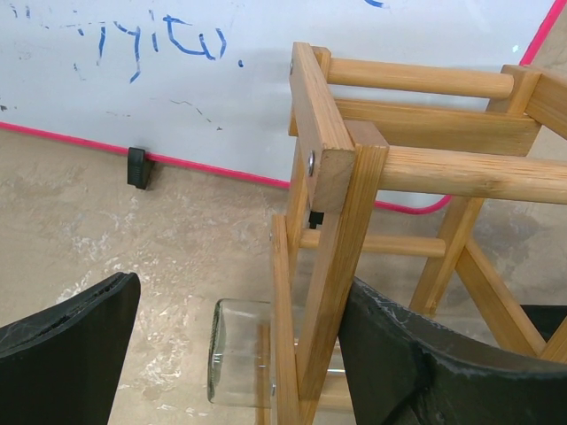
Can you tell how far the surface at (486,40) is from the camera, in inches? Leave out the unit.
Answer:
9.2
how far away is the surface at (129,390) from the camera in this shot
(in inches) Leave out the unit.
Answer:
11.5
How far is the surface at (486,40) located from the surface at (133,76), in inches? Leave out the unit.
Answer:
9.1
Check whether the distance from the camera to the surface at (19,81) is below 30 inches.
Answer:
yes
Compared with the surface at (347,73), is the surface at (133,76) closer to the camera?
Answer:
no
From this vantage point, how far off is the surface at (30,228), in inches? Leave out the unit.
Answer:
12.1
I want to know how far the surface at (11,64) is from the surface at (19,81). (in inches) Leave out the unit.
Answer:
0.5
